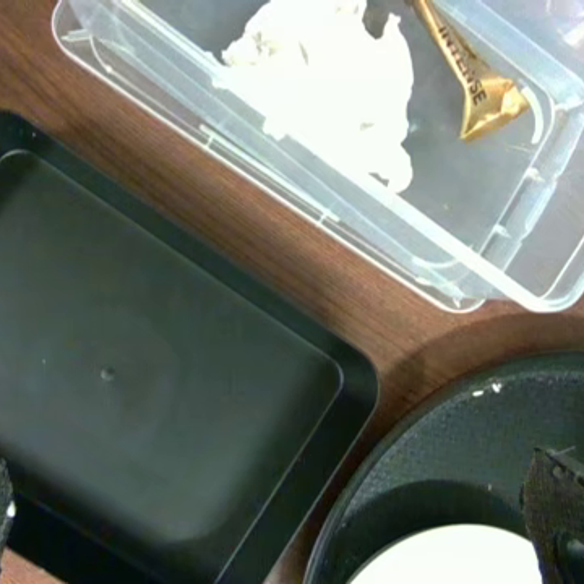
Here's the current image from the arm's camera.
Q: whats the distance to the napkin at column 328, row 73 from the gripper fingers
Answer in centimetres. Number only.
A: 27.7
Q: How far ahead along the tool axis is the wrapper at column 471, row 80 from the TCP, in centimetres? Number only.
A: 28.3
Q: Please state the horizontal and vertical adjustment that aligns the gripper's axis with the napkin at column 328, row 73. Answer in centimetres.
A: 3.3 to the right, then 5.2 up
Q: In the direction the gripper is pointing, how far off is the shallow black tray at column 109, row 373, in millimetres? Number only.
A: 189
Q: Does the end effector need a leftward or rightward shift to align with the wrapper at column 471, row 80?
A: right
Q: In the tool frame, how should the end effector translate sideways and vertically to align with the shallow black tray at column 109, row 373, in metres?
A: 0.097 to the left, then 0.108 down
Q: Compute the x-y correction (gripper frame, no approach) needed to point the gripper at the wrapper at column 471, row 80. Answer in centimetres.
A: 12.4 to the right, then 4.8 up
